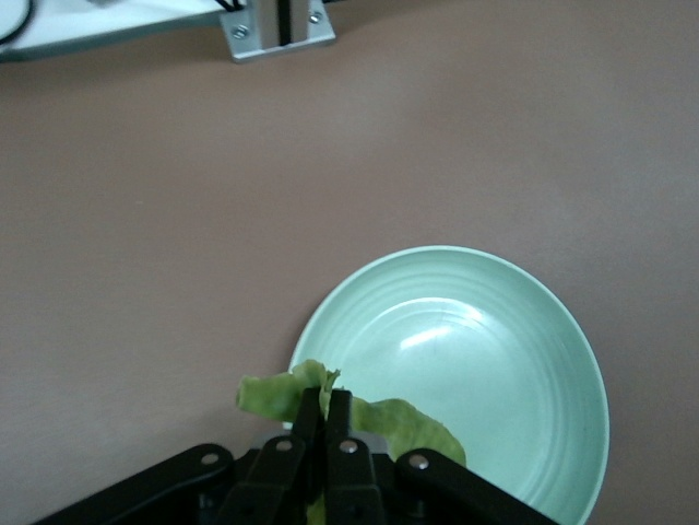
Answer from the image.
What's the camera depth reading for the spot at pixel <258, 39> (centimeters)? A rough figure will do.
approximately 32 centimeters
What distance separates the spot at pixel <345, 303> from the spot at pixel <363, 436> (centimeters)? A rough figure will do.
approximately 14 centimeters
Find the distance between the mint plate at <524, 327> and the camera. Use centimeters. A rough figure will do.
approximately 28 centimeters
From the camera, how far is the spot at pixel <363, 436> (centimeters)? A rough figure will do.
approximately 14 centimeters
Give me the depth of the spot at pixel <683, 127>. Use centimeters. A rough figure will do.
approximately 35 centimeters
